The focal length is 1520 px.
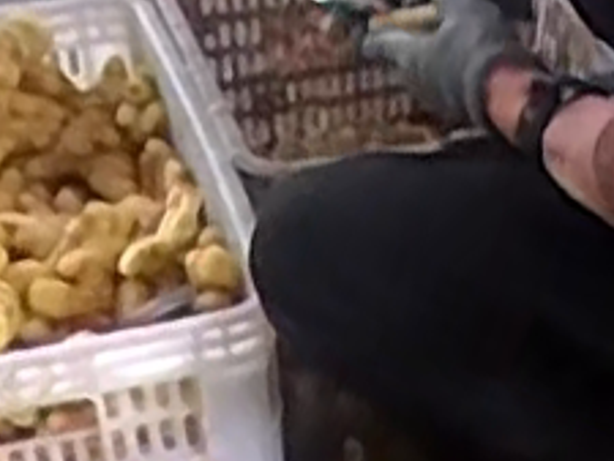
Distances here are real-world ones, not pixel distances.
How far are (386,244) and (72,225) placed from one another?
315mm

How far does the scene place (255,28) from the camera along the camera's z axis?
4.593 ft

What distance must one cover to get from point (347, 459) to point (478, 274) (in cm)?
41.0

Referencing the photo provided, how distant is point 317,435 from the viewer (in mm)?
1240

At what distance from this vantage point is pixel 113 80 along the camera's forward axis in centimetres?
130.1

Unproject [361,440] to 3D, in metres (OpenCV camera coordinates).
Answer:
(0.044, 0.172, 1.236)

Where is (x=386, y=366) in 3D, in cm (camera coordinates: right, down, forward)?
(4.8, 8.3, 91.8)

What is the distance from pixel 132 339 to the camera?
3.136ft

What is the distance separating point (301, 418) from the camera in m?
1.238

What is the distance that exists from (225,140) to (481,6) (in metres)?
0.237

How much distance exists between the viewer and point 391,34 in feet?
3.358

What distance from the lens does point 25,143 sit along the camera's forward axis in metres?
1.245

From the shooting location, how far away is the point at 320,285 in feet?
2.908

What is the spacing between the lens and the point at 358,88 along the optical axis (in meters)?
1.419

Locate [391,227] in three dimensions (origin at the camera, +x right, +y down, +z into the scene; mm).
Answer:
(48, -2, 868)
